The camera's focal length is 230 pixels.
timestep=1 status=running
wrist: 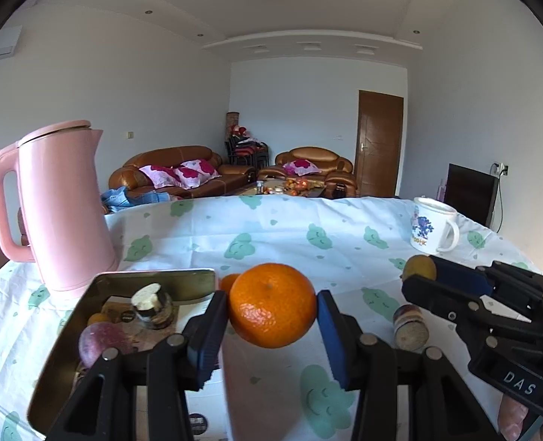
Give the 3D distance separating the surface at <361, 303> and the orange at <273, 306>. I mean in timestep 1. about 19.4 cm
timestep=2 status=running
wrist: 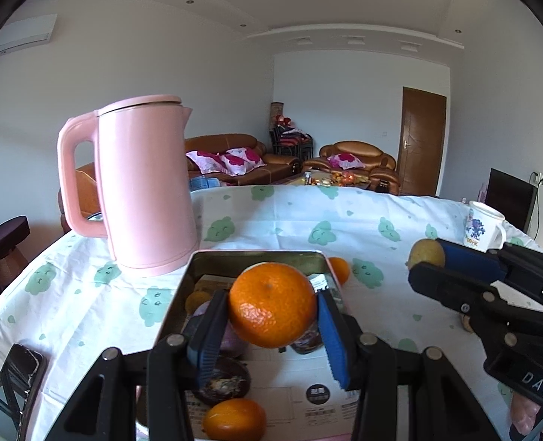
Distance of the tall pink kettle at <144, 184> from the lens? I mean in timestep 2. about 24.2 cm
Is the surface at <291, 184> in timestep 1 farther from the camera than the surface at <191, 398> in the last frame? yep
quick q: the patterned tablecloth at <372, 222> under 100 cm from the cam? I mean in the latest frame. yep
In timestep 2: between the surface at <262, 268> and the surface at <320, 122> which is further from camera the surface at <320, 122>
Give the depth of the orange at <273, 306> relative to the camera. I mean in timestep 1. about 9.9 cm
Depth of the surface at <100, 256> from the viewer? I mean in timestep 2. about 29.4 cm
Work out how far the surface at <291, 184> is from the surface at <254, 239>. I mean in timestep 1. about 188.1 cm
